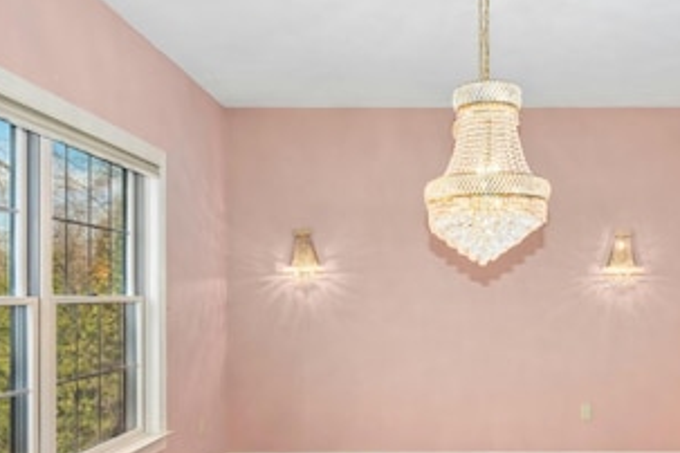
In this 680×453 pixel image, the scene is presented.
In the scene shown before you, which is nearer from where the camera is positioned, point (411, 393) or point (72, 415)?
point (72, 415)

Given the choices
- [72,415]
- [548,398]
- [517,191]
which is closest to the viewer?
[517,191]

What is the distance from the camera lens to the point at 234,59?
4.33 m

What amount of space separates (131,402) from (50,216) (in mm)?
1356

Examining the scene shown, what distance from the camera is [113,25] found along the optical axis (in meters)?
3.69

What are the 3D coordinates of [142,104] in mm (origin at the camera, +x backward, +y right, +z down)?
(-4011, -1079, -673)

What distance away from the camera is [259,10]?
11.8 ft

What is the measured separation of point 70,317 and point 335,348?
222 centimetres

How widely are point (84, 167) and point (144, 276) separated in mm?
809

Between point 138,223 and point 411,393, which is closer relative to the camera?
point 138,223

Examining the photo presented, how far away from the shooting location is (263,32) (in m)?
3.88

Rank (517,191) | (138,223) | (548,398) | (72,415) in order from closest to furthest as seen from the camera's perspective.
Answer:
(517,191) < (72,415) < (138,223) < (548,398)

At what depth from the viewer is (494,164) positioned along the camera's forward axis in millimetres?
2508

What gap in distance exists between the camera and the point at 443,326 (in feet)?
16.6

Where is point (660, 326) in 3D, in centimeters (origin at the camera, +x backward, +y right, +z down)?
(-478, 249, 77)

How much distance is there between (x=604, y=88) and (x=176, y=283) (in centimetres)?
322

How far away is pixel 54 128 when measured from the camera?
3.14 metres

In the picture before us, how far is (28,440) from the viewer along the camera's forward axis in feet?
9.68

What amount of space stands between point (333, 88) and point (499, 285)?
1916 millimetres

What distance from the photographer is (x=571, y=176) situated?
5.01 metres

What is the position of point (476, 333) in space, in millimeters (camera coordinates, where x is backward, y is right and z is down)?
(-4996, 1078, 833)

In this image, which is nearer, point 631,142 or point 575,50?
point 575,50

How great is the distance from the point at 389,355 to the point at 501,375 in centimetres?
89
